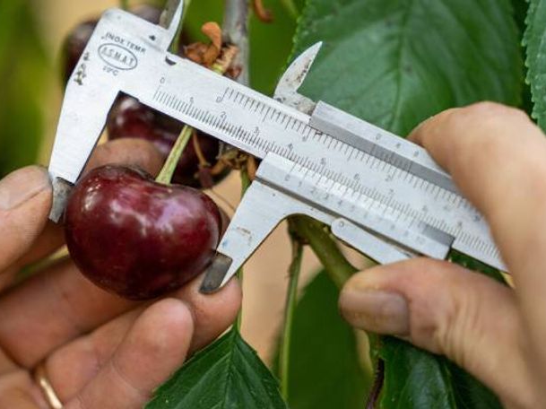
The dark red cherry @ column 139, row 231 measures 32 millimeters across.
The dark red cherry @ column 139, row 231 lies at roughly 298 millimeters from the camera.
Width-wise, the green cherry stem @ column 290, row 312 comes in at 2 millimeters.
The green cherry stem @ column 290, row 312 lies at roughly 325 millimeters from the camera.
